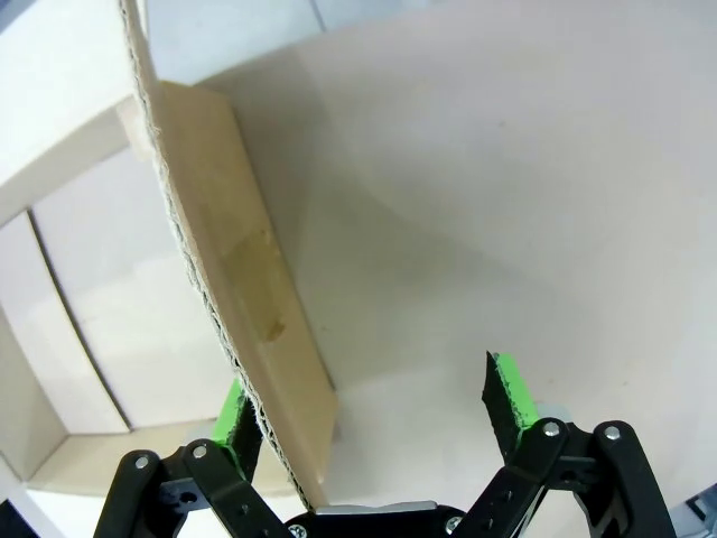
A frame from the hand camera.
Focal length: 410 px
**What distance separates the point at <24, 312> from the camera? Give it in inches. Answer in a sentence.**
That's 12.6in.

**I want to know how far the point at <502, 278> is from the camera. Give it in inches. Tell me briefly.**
11.1in.

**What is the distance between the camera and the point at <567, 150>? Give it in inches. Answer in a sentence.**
It's about 9.8in away.

